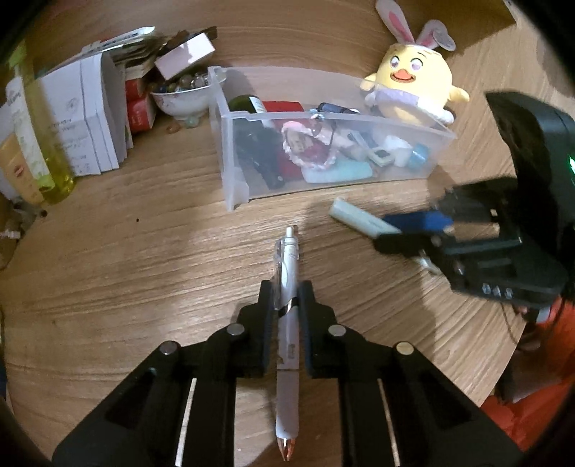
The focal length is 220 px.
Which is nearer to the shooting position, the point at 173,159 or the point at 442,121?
the point at 173,159

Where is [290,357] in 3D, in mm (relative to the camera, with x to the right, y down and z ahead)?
(2, 64, 100)

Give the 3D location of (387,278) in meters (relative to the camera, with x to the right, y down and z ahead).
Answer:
(0.073, 0.034, 0.146)

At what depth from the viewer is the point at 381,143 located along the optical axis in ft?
0.537

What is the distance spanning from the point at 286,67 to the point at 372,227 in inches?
8.50

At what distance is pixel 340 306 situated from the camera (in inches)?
5.12

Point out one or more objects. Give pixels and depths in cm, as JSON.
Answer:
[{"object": "yellow plush chick", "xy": [413, 90], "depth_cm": 26.3}, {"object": "white pen", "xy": [288, 320], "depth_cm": 10.9}, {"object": "wooden table", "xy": [108, 273], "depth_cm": 11.7}]

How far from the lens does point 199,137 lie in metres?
0.229

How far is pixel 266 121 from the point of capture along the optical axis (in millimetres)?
115

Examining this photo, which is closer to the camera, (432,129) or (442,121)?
(432,129)

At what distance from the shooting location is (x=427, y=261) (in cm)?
15.4

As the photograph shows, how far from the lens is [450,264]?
0.102 m

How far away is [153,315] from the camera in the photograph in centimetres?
10.9

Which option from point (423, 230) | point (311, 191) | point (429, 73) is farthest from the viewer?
point (429, 73)

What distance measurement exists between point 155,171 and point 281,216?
0.137m

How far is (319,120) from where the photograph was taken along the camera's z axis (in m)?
0.127

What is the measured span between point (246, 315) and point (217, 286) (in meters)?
0.047

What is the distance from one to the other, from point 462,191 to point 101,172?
358mm
